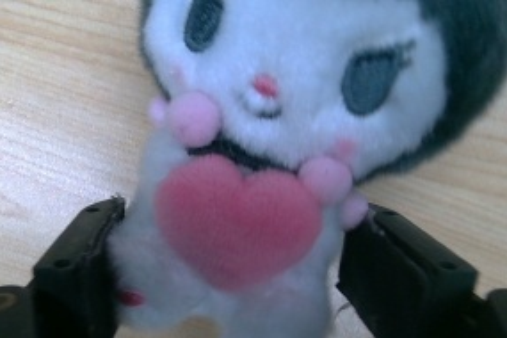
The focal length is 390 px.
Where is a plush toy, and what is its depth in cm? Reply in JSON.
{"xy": [322, 89], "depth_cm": 6.1}
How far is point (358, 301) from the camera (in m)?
0.089
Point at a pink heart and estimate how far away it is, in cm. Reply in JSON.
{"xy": [239, 223], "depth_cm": 6.7}
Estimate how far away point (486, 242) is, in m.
0.119
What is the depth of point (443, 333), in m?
0.070
